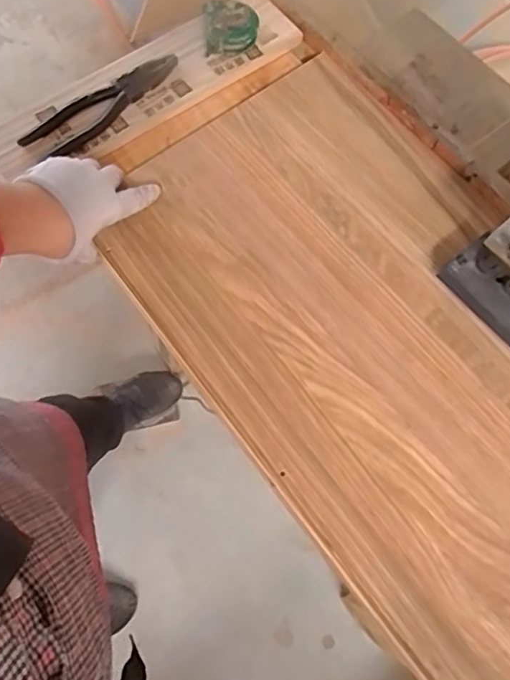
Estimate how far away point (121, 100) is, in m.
0.60
